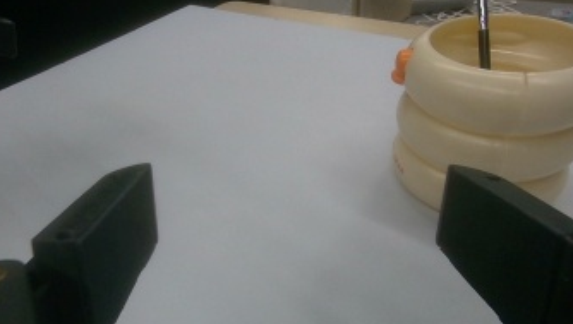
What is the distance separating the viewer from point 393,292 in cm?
21.0

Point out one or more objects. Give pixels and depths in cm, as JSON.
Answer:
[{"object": "pen", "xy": [484, 16], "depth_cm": 23.8}, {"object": "holder", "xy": [501, 107], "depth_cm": 18.1}]

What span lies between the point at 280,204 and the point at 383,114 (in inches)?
5.42

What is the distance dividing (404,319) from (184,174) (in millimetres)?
191

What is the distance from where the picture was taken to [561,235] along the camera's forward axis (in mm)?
68

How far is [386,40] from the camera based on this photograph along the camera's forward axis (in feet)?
1.491

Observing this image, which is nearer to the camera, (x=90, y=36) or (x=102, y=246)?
(x=102, y=246)

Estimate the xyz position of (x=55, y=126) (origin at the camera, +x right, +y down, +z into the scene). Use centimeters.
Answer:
(-24.2, -3.8, 37.4)

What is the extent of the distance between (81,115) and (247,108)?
0.183 meters

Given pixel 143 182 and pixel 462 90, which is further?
pixel 462 90

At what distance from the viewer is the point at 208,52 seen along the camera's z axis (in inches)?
18.79

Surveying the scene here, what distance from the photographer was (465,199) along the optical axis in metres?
0.091

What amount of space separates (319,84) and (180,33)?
10.47 inches

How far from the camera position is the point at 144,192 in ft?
0.286

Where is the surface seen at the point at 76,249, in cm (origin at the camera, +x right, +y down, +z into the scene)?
(-3.5, 1.5, 6.1)

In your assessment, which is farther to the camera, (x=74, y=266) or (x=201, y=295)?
(x=201, y=295)

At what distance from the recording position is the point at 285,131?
0.333 metres

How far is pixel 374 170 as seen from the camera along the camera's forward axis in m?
0.285
